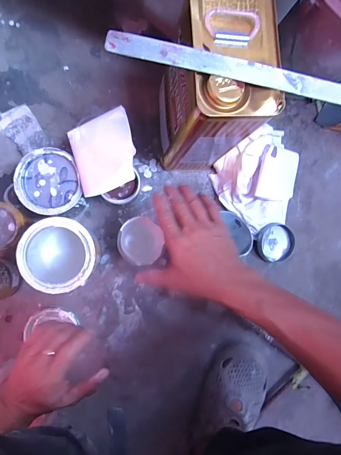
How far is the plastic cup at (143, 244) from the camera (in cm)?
50.1
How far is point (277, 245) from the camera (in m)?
0.567
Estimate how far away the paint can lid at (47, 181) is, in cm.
43.1
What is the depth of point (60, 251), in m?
0.419
